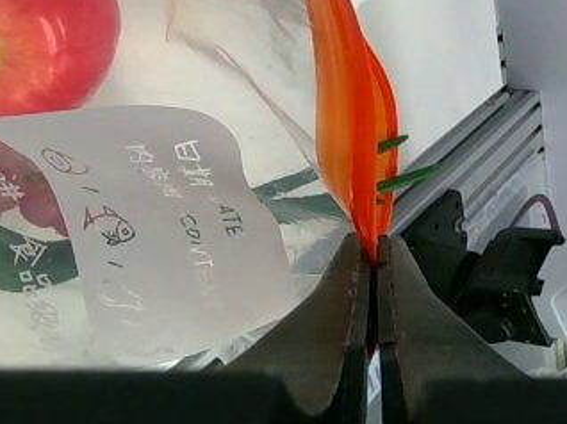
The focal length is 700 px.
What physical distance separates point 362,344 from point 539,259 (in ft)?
1.507

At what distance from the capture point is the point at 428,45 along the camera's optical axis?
0.597 m

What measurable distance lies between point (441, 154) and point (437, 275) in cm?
13.8

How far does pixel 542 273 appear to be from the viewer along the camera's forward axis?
0.498 meters

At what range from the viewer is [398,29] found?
561 mm

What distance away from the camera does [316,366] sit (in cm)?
8.0

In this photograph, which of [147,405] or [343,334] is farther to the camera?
[343,334]

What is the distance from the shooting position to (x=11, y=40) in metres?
0.226

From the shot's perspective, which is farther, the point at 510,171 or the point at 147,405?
the point at 510,171

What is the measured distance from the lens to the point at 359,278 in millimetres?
113

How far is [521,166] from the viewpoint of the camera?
30.53 inches

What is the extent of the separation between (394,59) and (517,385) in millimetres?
554

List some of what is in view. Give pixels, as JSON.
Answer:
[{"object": "strip", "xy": [345, 66]}]

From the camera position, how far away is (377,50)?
0.542m

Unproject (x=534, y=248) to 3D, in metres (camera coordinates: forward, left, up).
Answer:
(0.522, -0.194, -0.029)

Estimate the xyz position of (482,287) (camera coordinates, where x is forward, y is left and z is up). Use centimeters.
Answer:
(52.2, -15.2, -5.8)

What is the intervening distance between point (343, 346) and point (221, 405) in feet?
0.178
